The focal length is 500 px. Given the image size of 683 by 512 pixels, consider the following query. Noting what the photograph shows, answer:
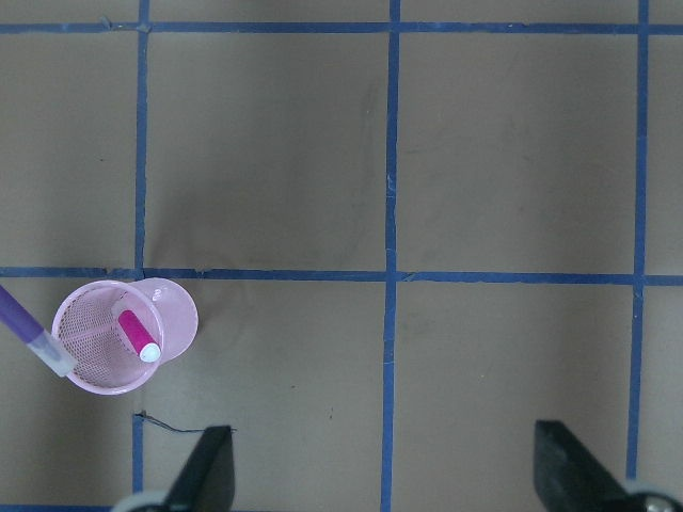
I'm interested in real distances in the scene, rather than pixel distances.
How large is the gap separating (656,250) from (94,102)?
0.565 metres

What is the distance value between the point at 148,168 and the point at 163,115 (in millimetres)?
53

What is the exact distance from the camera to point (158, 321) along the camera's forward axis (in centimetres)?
39.3

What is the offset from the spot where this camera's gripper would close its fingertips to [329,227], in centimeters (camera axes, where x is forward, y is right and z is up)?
(32.4, -2.6, 8.5)

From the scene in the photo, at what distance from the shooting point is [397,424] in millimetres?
487

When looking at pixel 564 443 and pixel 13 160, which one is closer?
pixel 564 443

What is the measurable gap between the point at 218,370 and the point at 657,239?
17.54 inches

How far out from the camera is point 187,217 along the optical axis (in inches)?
19.16

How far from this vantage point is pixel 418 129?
47.9cm

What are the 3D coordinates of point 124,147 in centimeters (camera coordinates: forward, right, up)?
(48.6, -21.5, 10.6)

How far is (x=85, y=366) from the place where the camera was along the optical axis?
1.353 ft

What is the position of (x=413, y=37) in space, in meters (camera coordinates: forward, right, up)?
(0.477, 0.067, 0.210)

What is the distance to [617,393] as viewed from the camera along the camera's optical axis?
48.1 centimetres

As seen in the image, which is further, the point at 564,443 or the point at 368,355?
the point at 368,355

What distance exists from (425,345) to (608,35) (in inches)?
13.59

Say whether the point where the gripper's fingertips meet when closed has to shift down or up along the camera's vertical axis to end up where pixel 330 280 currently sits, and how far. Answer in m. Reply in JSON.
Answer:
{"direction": "up", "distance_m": 0.034}

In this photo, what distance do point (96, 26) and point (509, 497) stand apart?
0.615 m

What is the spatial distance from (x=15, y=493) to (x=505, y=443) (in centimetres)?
49.5

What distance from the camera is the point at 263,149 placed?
0.483 metres

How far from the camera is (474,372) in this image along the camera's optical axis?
19.06 inches

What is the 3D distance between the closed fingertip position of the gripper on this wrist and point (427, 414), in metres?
0.348

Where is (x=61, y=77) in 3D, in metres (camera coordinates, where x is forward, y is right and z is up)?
(0.486, -0.277, 0.176)

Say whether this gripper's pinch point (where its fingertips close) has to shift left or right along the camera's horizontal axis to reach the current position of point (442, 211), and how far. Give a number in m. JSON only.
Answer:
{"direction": "right", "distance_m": 0.084}

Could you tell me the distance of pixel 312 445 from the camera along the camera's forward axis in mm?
490

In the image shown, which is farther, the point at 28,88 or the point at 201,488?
the point at 28,88
